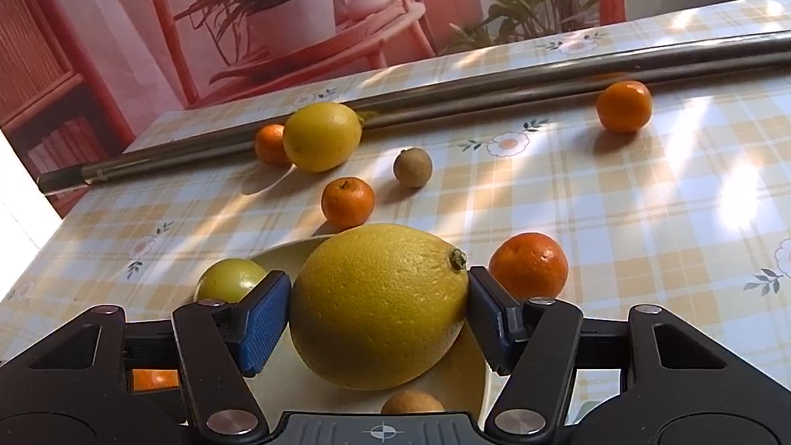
the cream plate z distance from camera	183 mm
lens-to-lemon at pixel (379, 296) distance	119 mm
object width the lemon at pixel (379, 296)	46 mm
estimated depth of the orange at pixel (528, 263)	215 mm
range to the small brown fruit at pixel (412, 169)	328 mm
